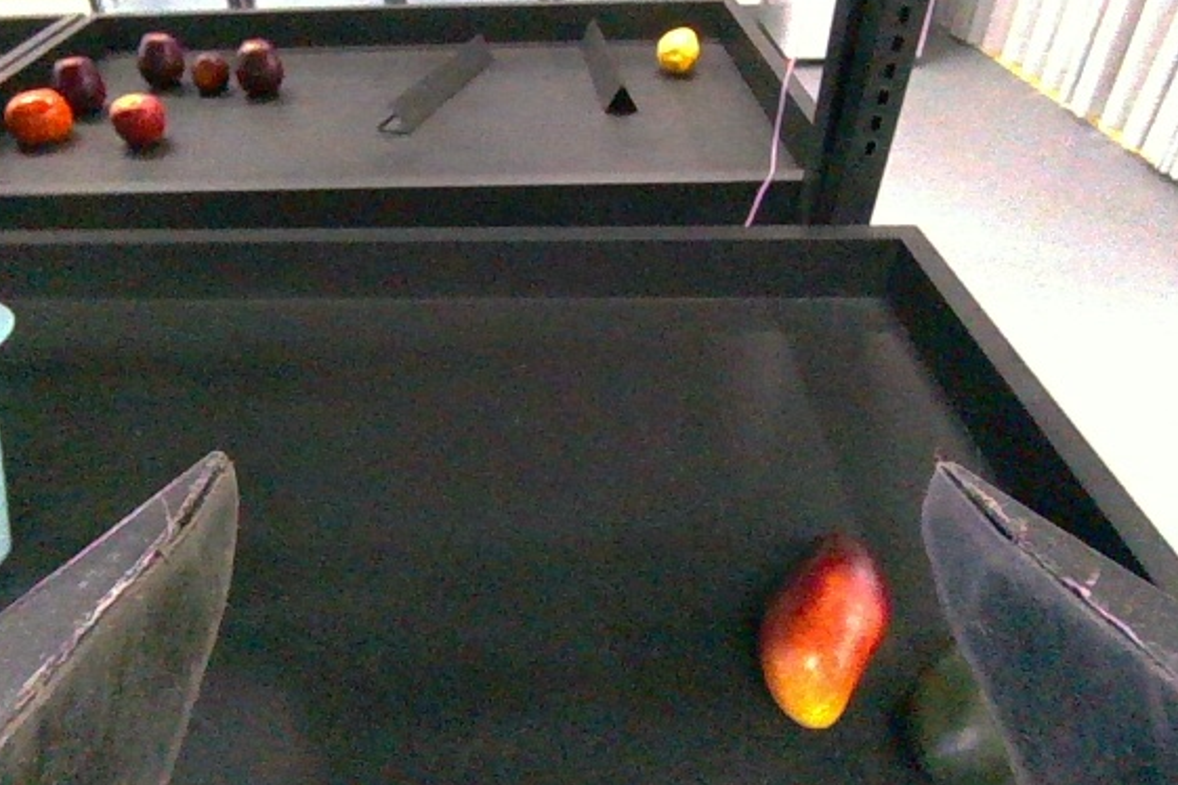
Q1. Check whether the width of the apple @ (139,114) is under 5 cm. (yes/no)
A1. no

Q2. What's the span of the orange-red fruit @ (826,626) along its longest direction?
A2. 10.9 cm

Q3. Next: the orange-red fruit @ (826,626) or the apple @ (139,114), which is closer to the camera?
A3. the orange-red fruit

